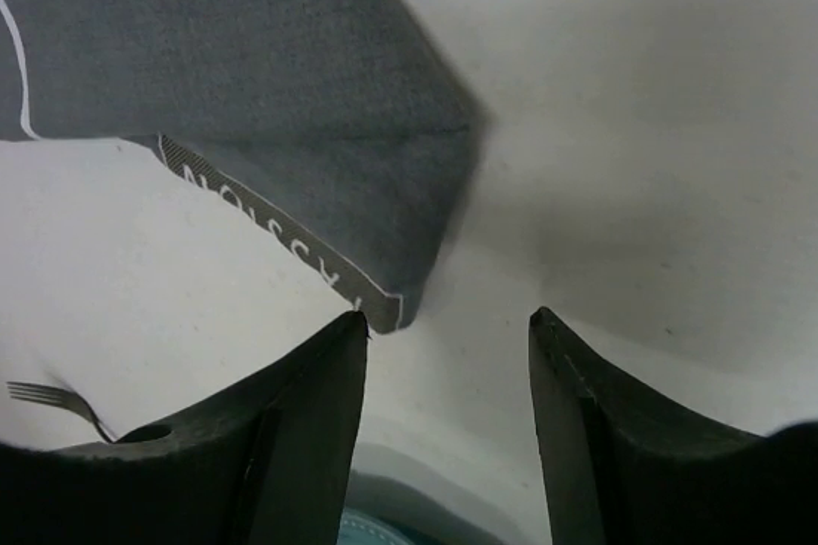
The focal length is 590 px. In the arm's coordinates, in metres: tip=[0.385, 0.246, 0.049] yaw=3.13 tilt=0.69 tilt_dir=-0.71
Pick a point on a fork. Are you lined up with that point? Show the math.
Fork: at (54, 400)
Going straight down, the gripper lands at: (476, 295)
Error right in the picture: about -0.354 m
Error up in the picture: about -0.196 m
Picture right, in the arm's axes = (cos(yaw), sin(yaw)) = (cos(3.13), sin(3.13)) = (-1.000, 0.012)
Picture up, in the arm's axes = (-sin(yaw), cos(yaw)) = (-0.012, -1.000)
Move = error right * picture right + error up * picture up = -0.354 * (-1.000, 0.012) + (-0.196) * (-0.012, -1.000) = (0.356, 0.192) m
Target = tip + move = (0.385, 0.246) + (0.356, 0.192) = (0.741, 0.438) m
Distance to move = sqrt(0.356^2 + 0.192^2) = 0.404 m
Lined up (within 0.02 m)? 0.404 >= 0.02, so no
